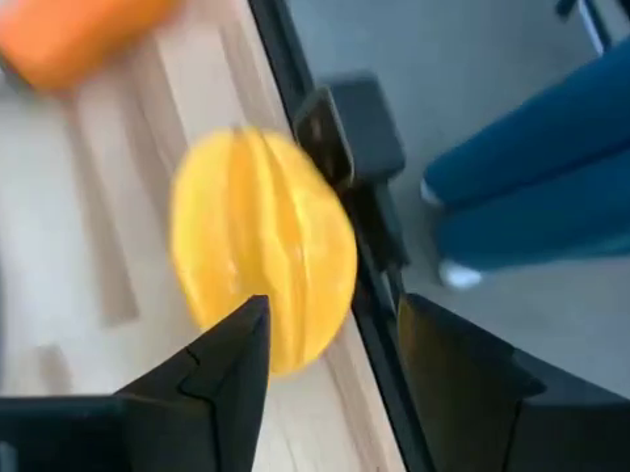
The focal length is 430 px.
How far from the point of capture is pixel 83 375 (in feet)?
0.585

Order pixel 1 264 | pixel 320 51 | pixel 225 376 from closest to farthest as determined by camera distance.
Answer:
pixel 225 376 → pixel 1 264 → pixel 320 51

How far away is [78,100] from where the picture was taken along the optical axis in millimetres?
200

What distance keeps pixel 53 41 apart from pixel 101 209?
0.075 metres

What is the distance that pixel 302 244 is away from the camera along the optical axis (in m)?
0.158

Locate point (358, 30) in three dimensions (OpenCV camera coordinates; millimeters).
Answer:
(121, -571, 1190)

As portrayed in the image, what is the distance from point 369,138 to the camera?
182 millimetres

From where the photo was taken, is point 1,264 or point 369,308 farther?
point 369,308

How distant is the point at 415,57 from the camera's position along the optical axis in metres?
1.231

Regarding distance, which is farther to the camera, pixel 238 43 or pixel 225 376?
pixel 238 43

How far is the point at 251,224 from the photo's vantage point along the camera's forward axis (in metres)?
0.158

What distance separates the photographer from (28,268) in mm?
180

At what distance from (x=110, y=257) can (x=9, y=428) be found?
0.171 meters

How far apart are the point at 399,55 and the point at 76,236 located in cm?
119.7

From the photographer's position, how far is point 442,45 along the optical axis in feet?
4.163

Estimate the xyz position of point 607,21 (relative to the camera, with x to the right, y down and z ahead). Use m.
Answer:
(0.975, -0.718, 1.463)

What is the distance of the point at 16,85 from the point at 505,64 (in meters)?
1.419
